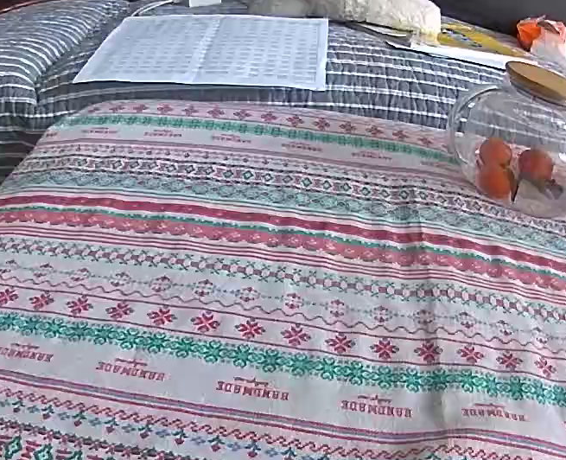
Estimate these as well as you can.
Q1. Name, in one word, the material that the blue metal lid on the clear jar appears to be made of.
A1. Wood

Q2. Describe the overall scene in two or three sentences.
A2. A cloth with rows of red, pink and green patterns on a pale background fills most of the view. Behind it is a dark grey striped fabric with papers and other items lying on it. A clear rounded container with a few reddish-orange items inside sits to one side.

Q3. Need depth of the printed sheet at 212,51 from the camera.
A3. about 64.1 cm

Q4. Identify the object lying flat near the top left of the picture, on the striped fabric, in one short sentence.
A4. It is a white sheet of paper covered in small print.

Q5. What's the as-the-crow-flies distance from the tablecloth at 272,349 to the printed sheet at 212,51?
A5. about 44.9 cm

